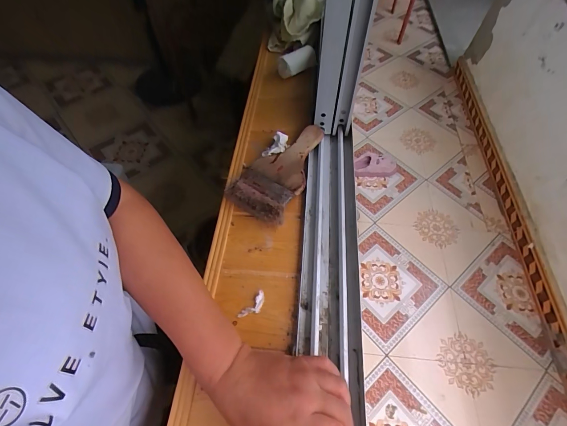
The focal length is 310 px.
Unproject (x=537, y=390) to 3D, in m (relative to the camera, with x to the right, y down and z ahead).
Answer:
(0.901, 0.626, 1.081)

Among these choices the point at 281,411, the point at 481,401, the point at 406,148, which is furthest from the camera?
the point at 406,148

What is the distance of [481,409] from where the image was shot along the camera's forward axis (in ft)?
3.494

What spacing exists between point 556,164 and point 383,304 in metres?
0.889

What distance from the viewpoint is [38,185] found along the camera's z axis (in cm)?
19.3

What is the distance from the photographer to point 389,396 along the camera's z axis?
1084 mm

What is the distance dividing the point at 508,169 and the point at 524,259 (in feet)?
1.499

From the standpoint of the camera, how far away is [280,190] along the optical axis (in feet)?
1.470

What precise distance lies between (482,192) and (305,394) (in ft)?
5.373

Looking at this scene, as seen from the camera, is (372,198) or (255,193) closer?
(255,193)

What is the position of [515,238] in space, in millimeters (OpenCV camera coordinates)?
(1039, 113, 1367)

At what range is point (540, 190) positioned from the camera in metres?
1.271

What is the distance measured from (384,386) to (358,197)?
838mm

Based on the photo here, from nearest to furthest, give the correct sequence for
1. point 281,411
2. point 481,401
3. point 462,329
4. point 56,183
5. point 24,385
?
1. point 24,385
2. point 56,183
3. point 281,411
4. point 481,401
5. point 462,329

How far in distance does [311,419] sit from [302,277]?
16.6 centimetres

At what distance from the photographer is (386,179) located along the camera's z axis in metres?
1.600

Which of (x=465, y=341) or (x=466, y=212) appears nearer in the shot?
(x=465, y=341)

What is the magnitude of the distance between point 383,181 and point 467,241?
1.565ft

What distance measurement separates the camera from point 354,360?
1.145 ft

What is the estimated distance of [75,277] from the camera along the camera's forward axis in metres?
0.191

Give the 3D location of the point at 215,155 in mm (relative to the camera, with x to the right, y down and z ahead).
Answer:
(-393, -329, 1756)

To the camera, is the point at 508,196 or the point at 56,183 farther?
the point at 508,196

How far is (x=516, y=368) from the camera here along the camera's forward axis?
112.0cm
